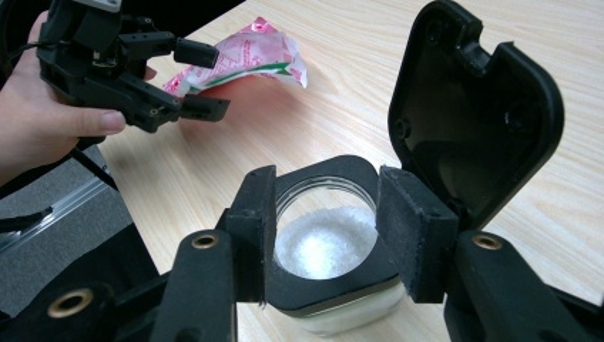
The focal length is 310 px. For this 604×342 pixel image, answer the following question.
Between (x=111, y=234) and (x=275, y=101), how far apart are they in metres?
0.995

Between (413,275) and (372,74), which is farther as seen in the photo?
(372,74)

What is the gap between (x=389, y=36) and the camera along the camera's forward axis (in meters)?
0.371

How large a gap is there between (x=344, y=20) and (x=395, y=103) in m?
0.311

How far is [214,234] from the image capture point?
7.1 centimetres

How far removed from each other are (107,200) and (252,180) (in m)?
1.287

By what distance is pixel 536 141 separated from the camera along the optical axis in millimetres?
82

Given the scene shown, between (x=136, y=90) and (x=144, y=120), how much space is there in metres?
0.024

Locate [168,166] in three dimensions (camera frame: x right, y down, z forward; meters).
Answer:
(-0.140, -0.005, 0.325)

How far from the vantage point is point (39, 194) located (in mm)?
1254

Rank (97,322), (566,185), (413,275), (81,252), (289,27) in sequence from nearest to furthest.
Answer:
(97,322) < (413,275) < (566,185) < (289,27) < (81,252)

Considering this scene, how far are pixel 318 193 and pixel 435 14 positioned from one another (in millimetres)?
106

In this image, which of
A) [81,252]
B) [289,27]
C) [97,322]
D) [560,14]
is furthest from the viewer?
[81,252]

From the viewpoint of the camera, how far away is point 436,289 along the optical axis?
78 mm

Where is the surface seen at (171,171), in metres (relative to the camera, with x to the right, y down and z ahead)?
(-0.134, 0.001, 0.320)

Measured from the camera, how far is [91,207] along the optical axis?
1.152 m

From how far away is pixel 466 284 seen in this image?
0.209 feet

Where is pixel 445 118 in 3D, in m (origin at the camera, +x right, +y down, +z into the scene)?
(0.056, -0.020, 0.120)

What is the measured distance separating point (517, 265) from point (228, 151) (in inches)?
11.22

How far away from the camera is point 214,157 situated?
318 mm

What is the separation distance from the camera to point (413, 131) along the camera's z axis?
0.147 metres

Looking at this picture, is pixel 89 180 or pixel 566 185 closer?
pixel 566 185

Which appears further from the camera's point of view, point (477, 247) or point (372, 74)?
point (372, 74)
